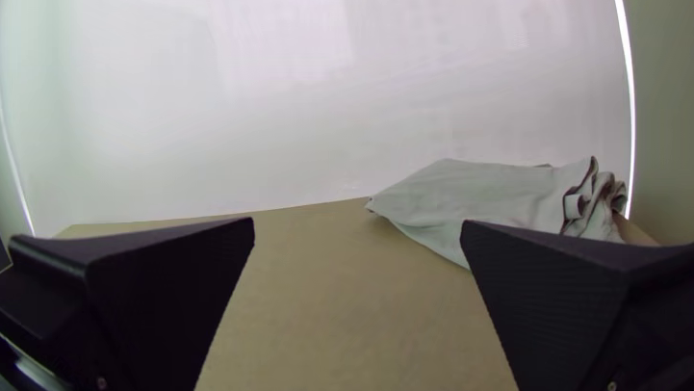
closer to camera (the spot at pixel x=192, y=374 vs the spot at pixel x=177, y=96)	spot at pixel x=192, y=374
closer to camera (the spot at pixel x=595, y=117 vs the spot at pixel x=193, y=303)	spot at pixel x=193, y=303
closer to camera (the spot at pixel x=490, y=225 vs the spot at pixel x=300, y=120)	spot at pixel x=490, y=225
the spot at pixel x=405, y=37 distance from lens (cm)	51.0
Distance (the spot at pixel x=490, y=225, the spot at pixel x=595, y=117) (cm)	64.0
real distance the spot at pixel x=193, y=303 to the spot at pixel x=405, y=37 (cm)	54.4
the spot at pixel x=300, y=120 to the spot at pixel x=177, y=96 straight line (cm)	26.9
